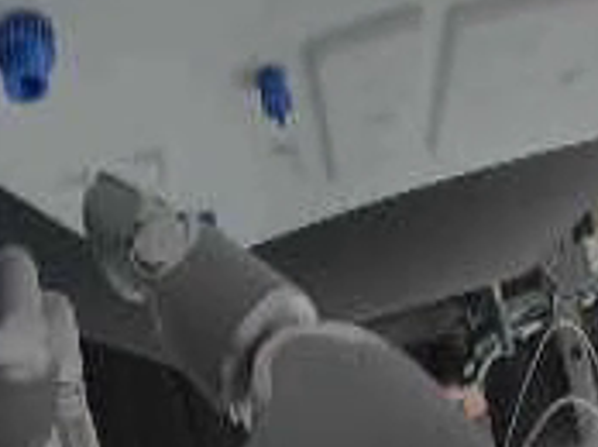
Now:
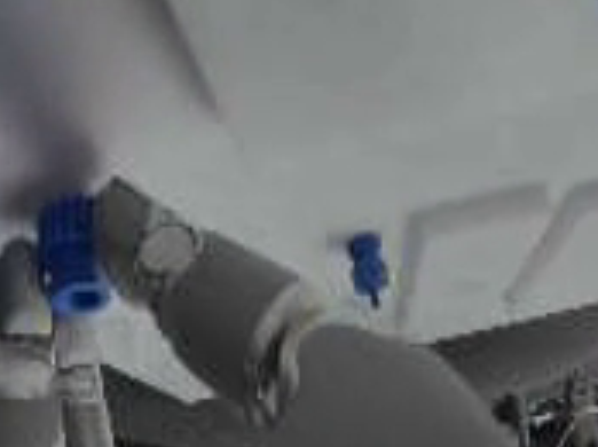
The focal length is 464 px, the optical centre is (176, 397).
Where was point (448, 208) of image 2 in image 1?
[334, 35]
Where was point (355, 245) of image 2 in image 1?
[261, 79]
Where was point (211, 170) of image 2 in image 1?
[128, 14]
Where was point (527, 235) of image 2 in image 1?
[416, 57]
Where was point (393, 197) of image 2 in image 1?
[283, 25]
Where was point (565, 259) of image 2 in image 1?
[467, 88]
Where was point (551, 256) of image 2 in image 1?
[449, 81]
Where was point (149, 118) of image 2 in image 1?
out of view
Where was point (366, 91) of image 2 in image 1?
out of view
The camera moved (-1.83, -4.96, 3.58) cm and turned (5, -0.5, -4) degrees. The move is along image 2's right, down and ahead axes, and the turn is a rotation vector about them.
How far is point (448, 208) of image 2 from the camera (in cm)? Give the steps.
Same point in image 1: (334, 35)
Lens distortion: too large to triangulate
Estimated depth ≈ 13.9 cm
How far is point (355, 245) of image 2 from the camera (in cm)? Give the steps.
Same point in image 1: (261, 79)
Lens distortion: too large to triangulate
Estimated depth ≈ 15.6 cm
